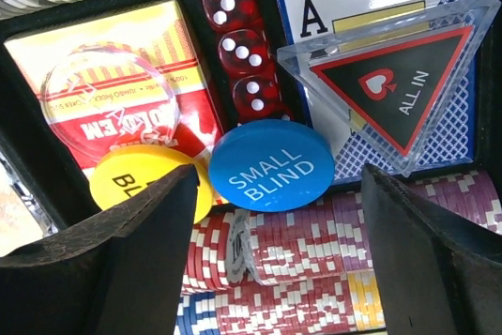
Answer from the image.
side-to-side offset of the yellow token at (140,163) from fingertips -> 2.1 inches left
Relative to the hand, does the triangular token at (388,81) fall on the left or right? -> right
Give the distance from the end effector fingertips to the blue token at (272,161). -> 0.5 inches
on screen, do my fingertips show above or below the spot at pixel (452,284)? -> above
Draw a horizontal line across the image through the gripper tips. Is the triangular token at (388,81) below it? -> no
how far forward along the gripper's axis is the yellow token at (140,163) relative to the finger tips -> 0.6 inches
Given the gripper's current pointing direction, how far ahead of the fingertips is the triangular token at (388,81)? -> 0.9 inches
